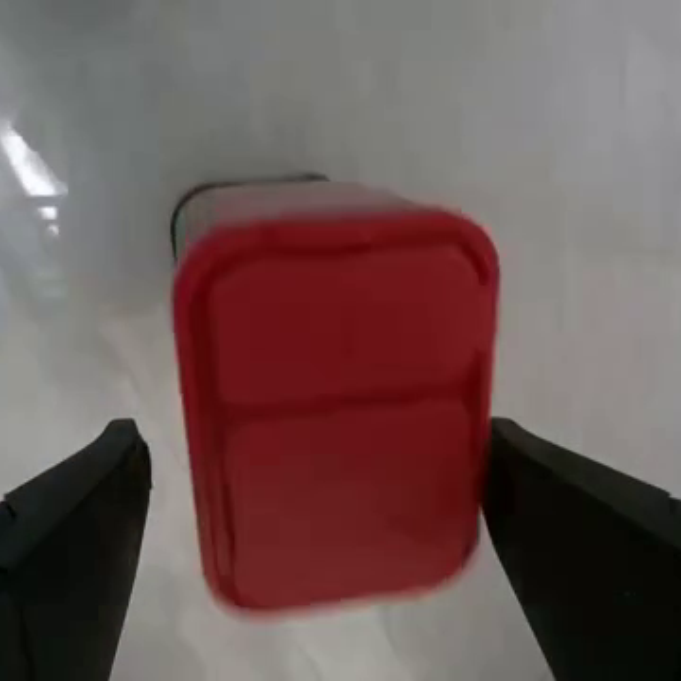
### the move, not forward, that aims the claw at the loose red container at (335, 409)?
Right 1 mm, up 18 mm

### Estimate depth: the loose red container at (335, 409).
86 mm

